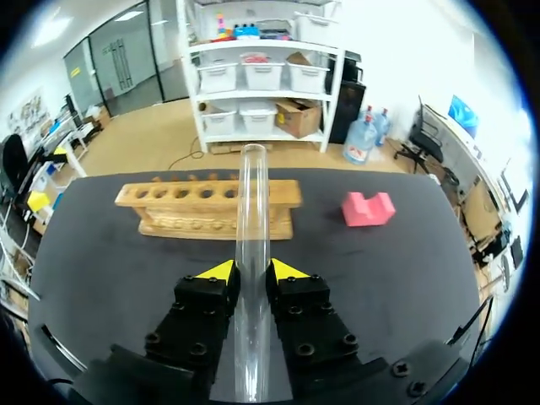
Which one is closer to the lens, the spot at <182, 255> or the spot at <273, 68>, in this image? spot at <182, 255>
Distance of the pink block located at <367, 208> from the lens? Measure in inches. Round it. 9
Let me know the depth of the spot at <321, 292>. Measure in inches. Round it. 3
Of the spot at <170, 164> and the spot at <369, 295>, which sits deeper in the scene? spot at <170, 164>
